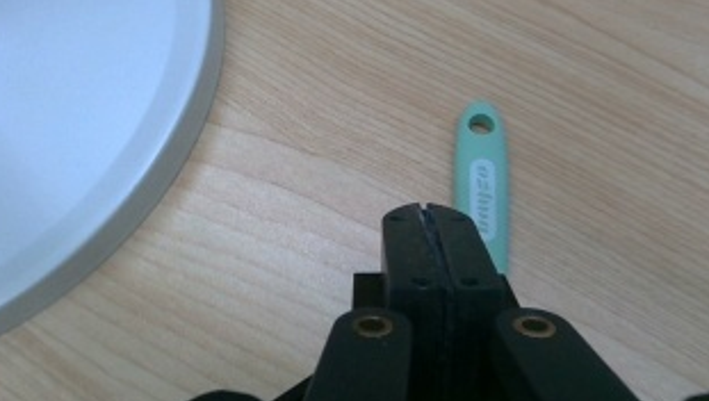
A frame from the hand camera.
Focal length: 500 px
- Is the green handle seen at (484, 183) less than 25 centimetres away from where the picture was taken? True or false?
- True.
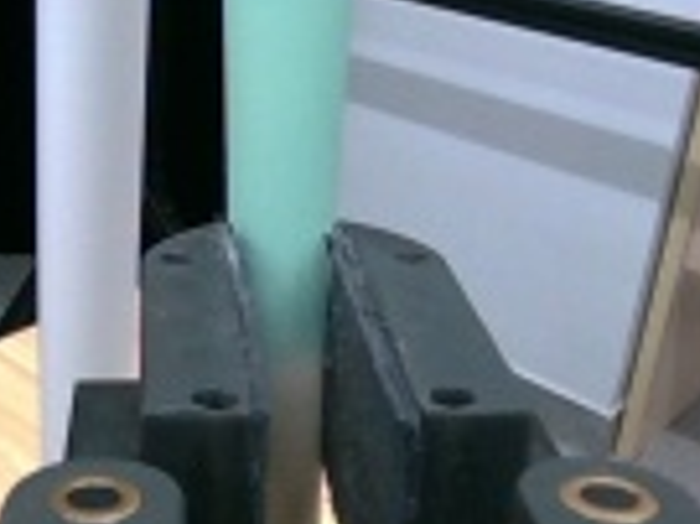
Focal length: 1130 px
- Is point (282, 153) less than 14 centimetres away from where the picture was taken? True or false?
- True.
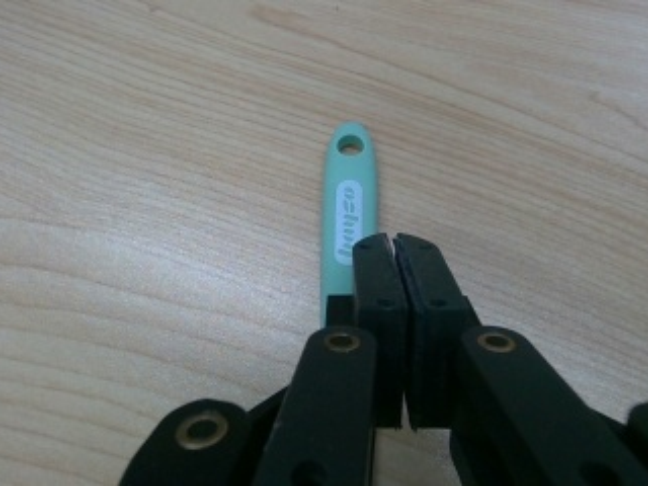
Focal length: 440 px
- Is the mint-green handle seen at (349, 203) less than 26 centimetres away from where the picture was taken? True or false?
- True.
